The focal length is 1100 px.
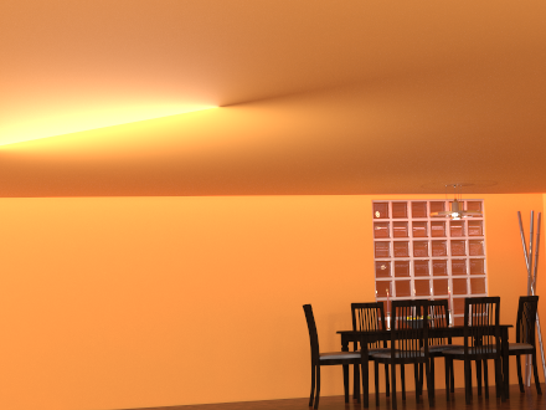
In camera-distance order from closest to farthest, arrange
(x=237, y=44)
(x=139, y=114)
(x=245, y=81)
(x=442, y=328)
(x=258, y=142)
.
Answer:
1. (x=237, y=44)
2. (x=245, y=81)
3. (x=139, y=114)
4. (x=258, y=142)
5. (x=442, y=328)

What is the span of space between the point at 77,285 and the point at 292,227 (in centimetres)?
186

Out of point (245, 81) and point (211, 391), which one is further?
point (211, 391)

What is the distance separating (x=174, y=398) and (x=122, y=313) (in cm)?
83

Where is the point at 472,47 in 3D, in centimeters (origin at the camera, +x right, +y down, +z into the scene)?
(76, -60, 416)

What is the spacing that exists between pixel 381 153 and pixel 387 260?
3012mm

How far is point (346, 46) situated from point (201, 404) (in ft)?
18.8

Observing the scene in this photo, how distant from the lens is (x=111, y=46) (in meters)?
4.06

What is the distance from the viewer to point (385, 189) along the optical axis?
29.5ft

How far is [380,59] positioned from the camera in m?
4.32

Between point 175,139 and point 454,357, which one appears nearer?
point 175,139

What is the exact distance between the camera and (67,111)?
5282 mm

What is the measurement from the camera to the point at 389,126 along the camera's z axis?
589cm

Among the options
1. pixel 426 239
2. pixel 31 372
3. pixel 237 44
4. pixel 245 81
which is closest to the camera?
pixel 237 44

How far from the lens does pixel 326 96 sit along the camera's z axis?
5.04 meters

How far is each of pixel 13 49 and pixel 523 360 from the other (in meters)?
6.96

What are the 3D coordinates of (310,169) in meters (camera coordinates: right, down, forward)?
(0.26, -0.24, 7.60)

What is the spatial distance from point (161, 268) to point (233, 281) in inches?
24.2

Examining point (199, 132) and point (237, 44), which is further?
point (199, 132)

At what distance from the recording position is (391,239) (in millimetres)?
9821

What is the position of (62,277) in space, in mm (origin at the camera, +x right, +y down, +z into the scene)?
(-1709, 600, 9246)

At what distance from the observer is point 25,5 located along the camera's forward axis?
11.6 ft

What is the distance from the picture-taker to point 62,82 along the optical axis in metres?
4.65
